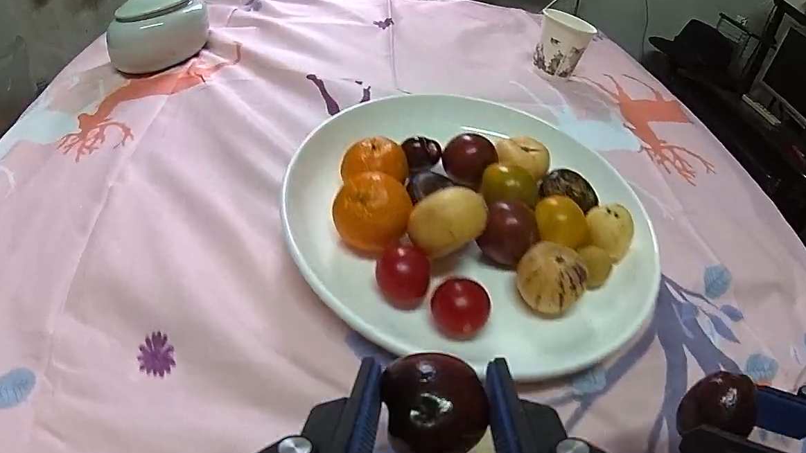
**Question:** Width across the tan round fruit at (553, 275), please. I need it in centimetres.
**Answer:** 4.1 centimeters.

**Question:** Does the white oval plate or the paper cup sit farther from the camera?
**Answer:** The paper cup.

**Question:** If you stretched a string from the paper cup at (564, 37) straight to the tan round fruit at (553, 275), how long would it be in centimetres?
**Answer:** 36.4 centimeters.

